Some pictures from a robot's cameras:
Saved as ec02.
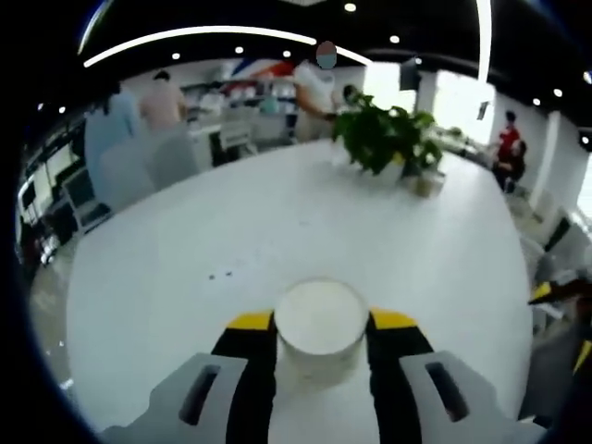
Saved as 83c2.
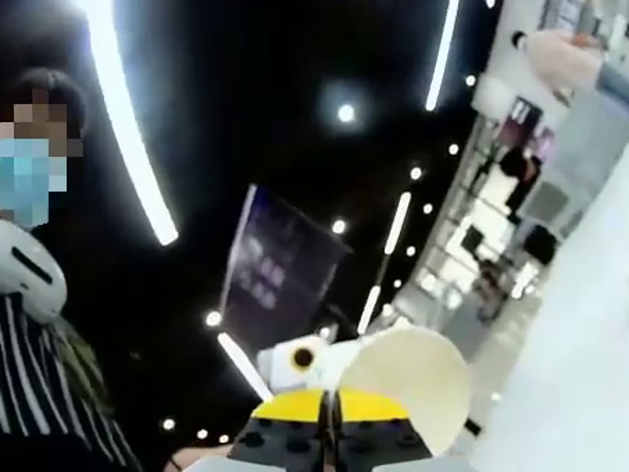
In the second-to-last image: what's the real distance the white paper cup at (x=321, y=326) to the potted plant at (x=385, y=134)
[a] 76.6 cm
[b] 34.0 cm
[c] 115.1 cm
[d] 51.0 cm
d
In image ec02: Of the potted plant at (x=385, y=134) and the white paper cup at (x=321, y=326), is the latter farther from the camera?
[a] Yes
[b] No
b
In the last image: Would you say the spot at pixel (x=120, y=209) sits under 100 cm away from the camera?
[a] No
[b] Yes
a
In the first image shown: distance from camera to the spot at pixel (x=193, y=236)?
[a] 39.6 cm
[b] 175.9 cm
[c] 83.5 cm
a
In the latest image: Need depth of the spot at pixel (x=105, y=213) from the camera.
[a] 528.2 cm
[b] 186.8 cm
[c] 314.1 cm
b
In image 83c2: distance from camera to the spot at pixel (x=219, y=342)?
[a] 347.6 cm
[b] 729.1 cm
a
